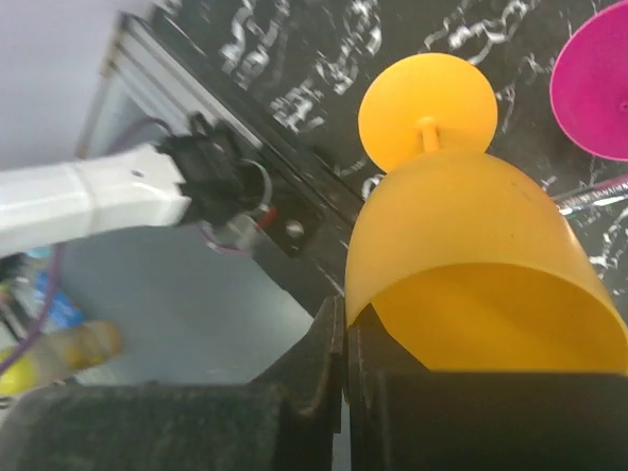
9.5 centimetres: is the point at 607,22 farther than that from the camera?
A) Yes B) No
A
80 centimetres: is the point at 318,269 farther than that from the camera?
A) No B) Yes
A
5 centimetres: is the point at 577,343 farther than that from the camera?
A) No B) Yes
B
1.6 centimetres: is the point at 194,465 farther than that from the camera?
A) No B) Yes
B
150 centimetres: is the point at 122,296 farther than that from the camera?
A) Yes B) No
B
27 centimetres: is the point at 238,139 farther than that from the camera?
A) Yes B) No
A
